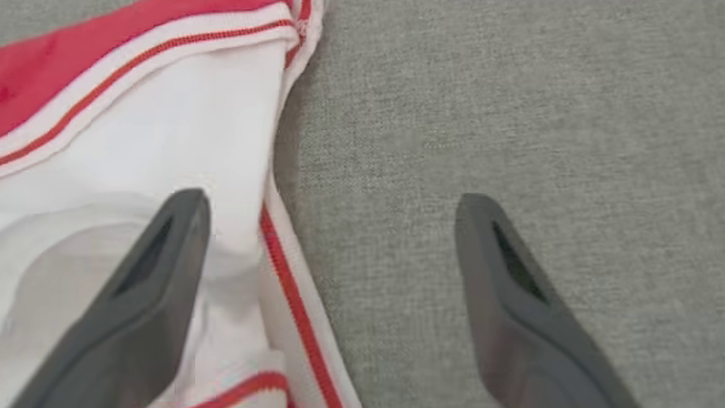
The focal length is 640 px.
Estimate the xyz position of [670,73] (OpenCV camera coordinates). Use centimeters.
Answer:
(9.4, -4.0, 19.4)

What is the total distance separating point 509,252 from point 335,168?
0.10m

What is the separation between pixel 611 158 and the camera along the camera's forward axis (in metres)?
0.19

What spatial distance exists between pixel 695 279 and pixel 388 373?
0.08m

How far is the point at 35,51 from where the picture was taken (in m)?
0.20

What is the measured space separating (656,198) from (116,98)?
0.15m

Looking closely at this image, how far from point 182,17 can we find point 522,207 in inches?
4.50

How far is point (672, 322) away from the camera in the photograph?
6.69 inches

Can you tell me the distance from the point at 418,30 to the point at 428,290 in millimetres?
87

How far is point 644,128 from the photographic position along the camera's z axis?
188 mm

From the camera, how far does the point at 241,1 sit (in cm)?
18.8

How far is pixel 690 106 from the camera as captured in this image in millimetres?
189

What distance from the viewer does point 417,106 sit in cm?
20.0

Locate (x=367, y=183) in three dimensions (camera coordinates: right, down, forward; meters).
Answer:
(0.002, -0.006, 0.193)

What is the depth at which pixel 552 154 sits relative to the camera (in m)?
0.19

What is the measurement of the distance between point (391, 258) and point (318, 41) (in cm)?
8.2

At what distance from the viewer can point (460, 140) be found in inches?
7.64

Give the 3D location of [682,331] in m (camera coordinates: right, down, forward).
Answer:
(0.081, 0.032, 0.169)
